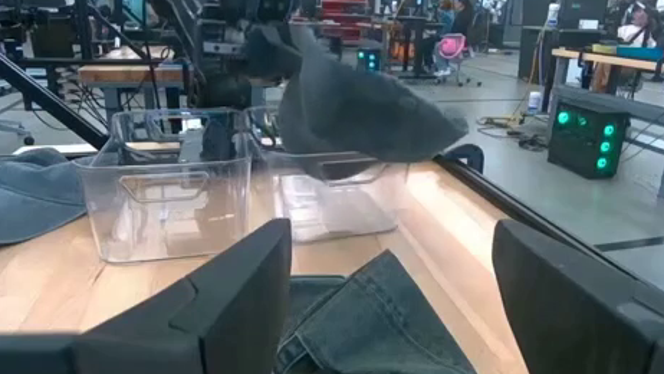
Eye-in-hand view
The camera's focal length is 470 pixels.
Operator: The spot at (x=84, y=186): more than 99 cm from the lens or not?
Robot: no
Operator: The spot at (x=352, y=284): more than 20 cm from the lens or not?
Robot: yes
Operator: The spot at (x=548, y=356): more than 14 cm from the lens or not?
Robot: no
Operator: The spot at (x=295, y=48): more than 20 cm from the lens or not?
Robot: yes
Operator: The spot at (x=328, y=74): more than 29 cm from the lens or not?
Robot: yes
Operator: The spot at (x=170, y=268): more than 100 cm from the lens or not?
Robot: no
